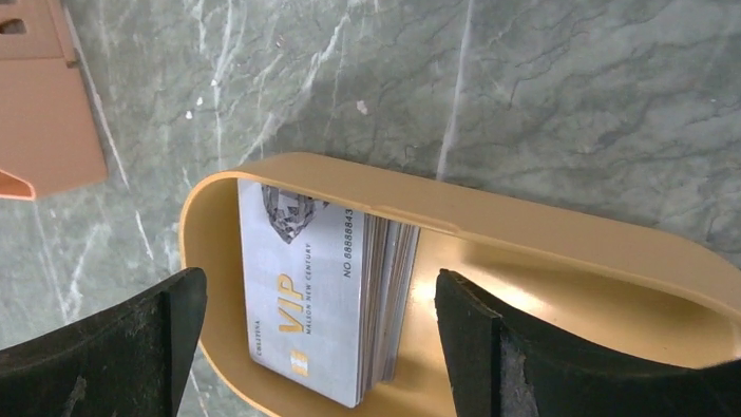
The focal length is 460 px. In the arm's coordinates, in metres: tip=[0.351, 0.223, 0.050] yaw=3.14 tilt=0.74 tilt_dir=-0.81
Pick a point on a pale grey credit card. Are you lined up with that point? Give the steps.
Pale grey credit card: pixel (302, 232)
Spot straight below the gripper: (335, 269)
Gap right in the picture: about -0.013 m
Gap up in the picture: about 0.011 m
Picture right, in the arm's axes = (cos(yaw), sin(yaw)) = (cos(3.14), sin(3.14)) = (-1.000, 0.002)
Picture up, in the arm's axes = (-sin(yaw), cos(yaw)) = (-0.002, -1.000)
Move = gap right * picture right + gap up * picture up = -0.013 * (-1.000, 0.002) + 0.011 * (-0.002, -1.000) = (0.013, -0.011) m
Target = tip + move = (0.351, 0.223) + (0.013, -0.011) = (0.364, 0.212) m
Length of the move = sqrt(0.013^2 + (-0.011)^2) = 0.017 m
Lined up (within 0.02 m)? 0.017 < 0.02, so yes
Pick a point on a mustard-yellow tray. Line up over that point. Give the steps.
Mustard-yellow tray: pixel (505, 246)
Spot straight below the gripper: (335, 269)
Gap right in the picture: about 0.056 m
Gap up in the picture: about 0.025 m
Picture right, in the arm's axes = (cos(yaw), sin(yaw)) = (cos(3.14), sin(3.14)) = (-1.000, 0.002)
Picture up, in the arm's axes = (-sin(yaw), cos(yaw)) = (-0.002, -1.000)
Move = gap right * picture right + gap up * picture up = 0.056 * (-1.000, 0.002) + 0.025 * (-0.002, -1.000) = (-0.056, -0.025) m
Target = tip + move = (0.351, 0.223) + (-0.056, -0.025) = (0.295, 0.198) m
Length of the move = sqrt((-0.056)^2 + (-0.025)^2) = 0.061 m
Already lined up (within 0.02 m)? 0.061 >= 0.02, so no
